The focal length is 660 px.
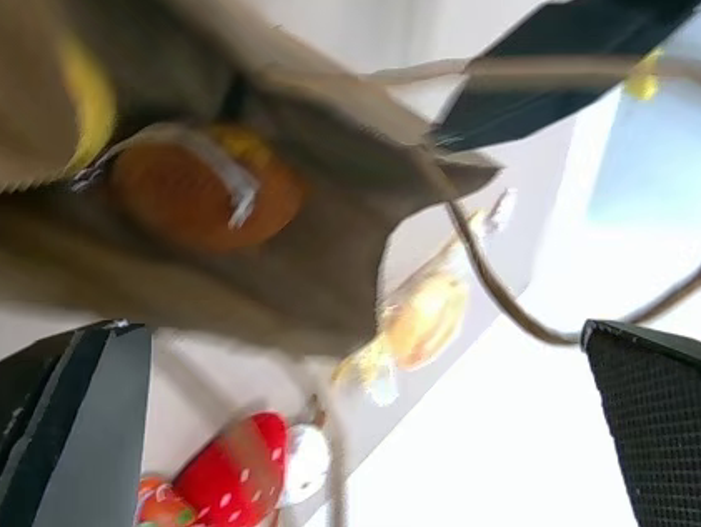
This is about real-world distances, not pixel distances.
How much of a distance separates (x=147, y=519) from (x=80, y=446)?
342mm

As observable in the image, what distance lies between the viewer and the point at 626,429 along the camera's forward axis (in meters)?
0.096

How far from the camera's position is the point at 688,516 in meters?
0.081

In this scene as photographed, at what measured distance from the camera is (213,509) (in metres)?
0.406

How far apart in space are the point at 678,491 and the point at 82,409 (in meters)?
0.071

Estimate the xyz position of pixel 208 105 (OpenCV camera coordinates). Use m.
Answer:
(-0.050, -0.056, 0.231)

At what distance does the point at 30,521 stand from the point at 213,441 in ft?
1.283

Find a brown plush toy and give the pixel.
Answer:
(190,199)

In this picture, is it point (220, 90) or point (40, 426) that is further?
point (220, 90)

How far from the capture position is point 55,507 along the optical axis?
6.0cm

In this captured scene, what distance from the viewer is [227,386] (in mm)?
419

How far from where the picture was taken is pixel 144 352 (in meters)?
0.097

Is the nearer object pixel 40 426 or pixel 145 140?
pixel 40 426

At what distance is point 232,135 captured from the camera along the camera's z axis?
22.3 cm

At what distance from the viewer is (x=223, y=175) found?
0.709 ft

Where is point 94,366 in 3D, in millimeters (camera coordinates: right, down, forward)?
(-29, 12, 74)

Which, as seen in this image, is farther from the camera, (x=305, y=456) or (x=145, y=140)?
(x=305, y=456)

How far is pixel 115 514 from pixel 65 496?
0.059 ft
